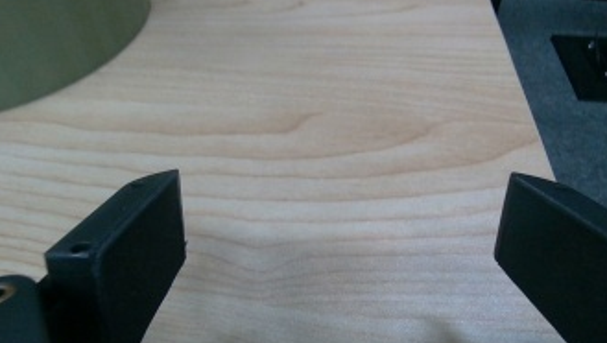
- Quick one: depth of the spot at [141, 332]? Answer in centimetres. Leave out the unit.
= 7.6
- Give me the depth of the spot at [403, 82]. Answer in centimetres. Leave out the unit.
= 18.4
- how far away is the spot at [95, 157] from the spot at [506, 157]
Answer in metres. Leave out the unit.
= 0.161
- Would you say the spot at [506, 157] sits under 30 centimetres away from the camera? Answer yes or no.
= Yes
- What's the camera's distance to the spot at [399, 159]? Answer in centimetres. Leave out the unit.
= 15.4
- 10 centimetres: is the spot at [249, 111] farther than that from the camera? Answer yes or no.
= Yes
